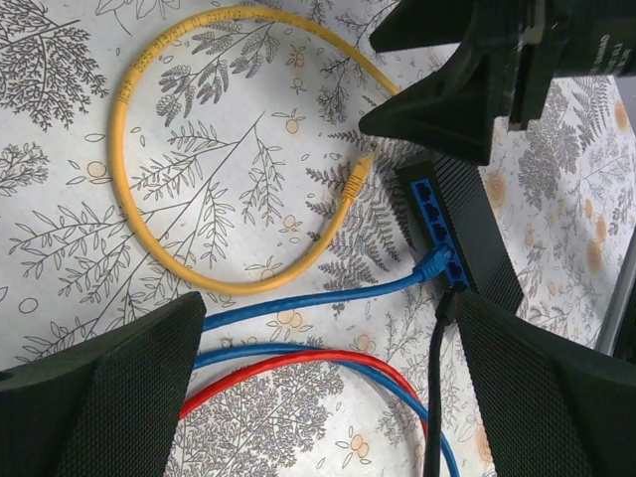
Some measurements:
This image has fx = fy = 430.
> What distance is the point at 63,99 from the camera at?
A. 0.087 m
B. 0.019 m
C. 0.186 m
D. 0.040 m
C
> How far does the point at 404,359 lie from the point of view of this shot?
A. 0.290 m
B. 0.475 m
A
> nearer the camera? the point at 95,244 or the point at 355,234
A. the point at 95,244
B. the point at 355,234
A
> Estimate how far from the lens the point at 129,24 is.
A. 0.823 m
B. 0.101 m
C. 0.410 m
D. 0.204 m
D
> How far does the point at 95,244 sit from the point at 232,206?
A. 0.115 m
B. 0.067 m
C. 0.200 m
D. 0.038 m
B
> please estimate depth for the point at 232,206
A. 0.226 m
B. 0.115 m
A
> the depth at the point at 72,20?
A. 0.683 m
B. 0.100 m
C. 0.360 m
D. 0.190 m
D
